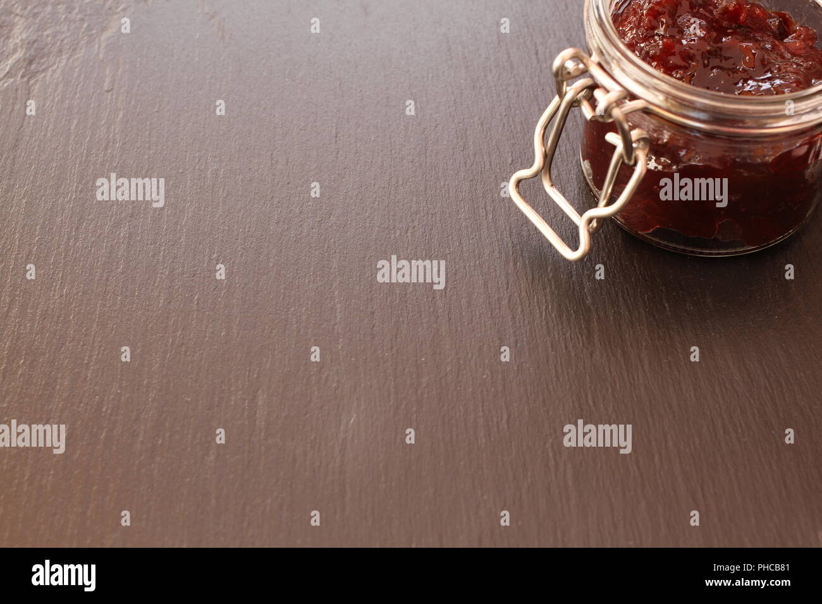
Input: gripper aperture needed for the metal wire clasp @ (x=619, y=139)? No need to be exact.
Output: A gripper closing on the metal wire clasp @ (x=619, y=139) needs an opening of about 3 cm.
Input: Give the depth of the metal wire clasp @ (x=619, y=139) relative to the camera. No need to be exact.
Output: From the viewpoint of this photo, the metal wire clasp @ (x=619, y=139) is 35 cm away.
